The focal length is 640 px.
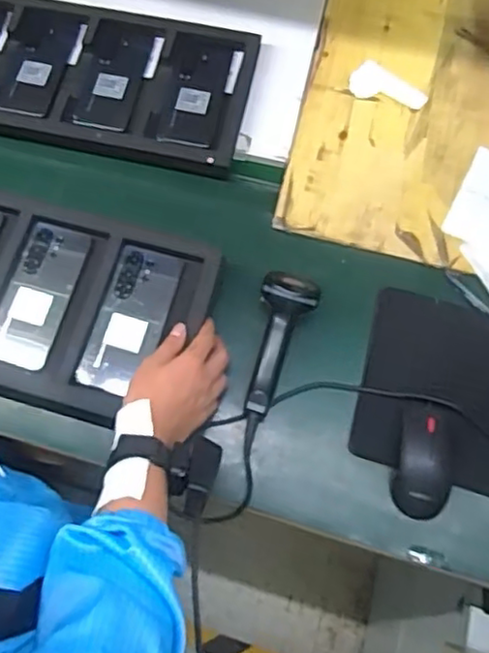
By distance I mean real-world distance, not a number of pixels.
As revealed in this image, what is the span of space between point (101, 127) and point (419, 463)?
0.559 metres

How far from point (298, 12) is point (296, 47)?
0.099 metres

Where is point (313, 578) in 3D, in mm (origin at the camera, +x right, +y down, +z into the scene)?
(136, 500, 1421)

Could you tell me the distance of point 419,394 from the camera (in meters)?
0.754

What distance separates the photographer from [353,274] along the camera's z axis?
79.7 centimetres

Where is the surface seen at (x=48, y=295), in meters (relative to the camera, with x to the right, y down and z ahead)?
(-0.230, -0.039, 0.737)

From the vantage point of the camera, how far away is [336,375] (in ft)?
2.519

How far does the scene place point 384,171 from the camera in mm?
842

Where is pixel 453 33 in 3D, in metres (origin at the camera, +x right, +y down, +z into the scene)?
(0.308, -0.433, 0.900)

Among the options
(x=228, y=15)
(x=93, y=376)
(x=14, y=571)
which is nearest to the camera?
(x=14, y=571)

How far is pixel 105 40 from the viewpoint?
0.851 m

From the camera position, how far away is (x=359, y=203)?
823 millimetres

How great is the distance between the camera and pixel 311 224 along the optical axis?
0.816 m

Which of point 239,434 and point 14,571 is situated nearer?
point 14,571

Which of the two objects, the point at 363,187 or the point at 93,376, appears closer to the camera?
the point at 93,376

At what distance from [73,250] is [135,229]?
0.079 metres

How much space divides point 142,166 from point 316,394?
37.0cm

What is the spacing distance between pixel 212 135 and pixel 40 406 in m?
0.403

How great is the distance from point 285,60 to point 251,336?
1.319 ft

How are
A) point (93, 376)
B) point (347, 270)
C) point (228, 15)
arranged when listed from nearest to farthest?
1. point (93, 376)
2. point (347, 270)
3. point (228, 15)

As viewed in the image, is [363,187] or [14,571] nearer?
[14,571]

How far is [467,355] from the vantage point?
2.501 ft

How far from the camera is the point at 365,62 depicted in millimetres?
879
